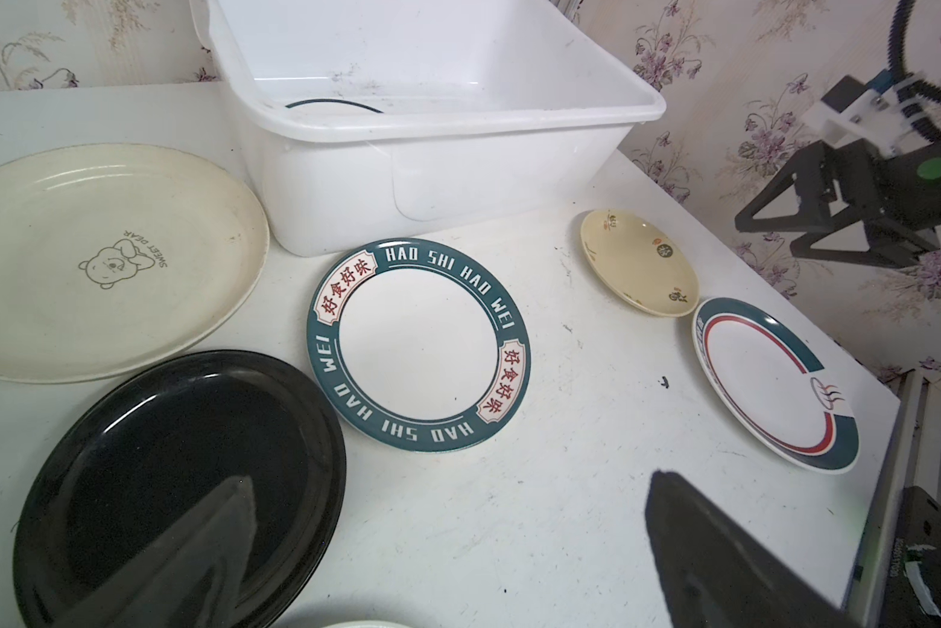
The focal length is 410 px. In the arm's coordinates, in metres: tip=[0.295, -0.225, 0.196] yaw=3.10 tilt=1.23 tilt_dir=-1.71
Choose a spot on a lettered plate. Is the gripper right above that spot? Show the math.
Lettered plate: pixel (419, 344)
Where the gripper would land: (359, 603)
Offset right in the image ≈ 0.024 m
Offset up in the image ≈ 0.156 m
Image right, in the arm's axes = (cos(yaw), sin(yaw)) = (cos(3.10), sin(3.10)) = (-0.999, 0.042)
Image up, in the arm's axes = (-sin(yaw), cos(yaw)) = (-0.042, -0.999)
Move = offset right × image right + offset up × image up = 0.024 × (-0.999, 0.042) + 0.156 × (-0.042, -0.999) = (-0.031, -0.155) m
Goal = tip + move = (0.295, -0.225) + (-0.031, -0.155) = (0.264, -0.380) m
Length of the move = √((-0.031)² + (-0.155)²) = 0.158 m
Lined up (within 0.02 m)? 0.158 ≥ 0.02, so no
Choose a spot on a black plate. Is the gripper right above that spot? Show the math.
Black plate: pixel (218, 415)
Where the gripper would land: (359, 603)
Offset right in the image ≈ -0.101 m
Offset up in the image ≈ 0.083 m
Image right, in the arm's axes = (cos(yaw), sin(yaw)) = (cos(3.10), sin(3.10)) = (-0.999, 0.042)
Image up, in the arm's axes = (-sin(yaw), cos(yaw)) = (-0.042, -0.999)
Move = offset right × image right + offset up × image up = -0.101 × (-0.999, 0.042) + 0.083 × (-0.042, -0.999) = (0.097, -0.087) m
Goal = tip + move = (0.295, -0.225) + (0.097, -0.087) = (0.392, -0.312) m
Length of the move = √(0.097² + (-0.087)²) = 0.130 m
Lined up (within 0.02 m)? 0.130 ≥ 0.02, so no
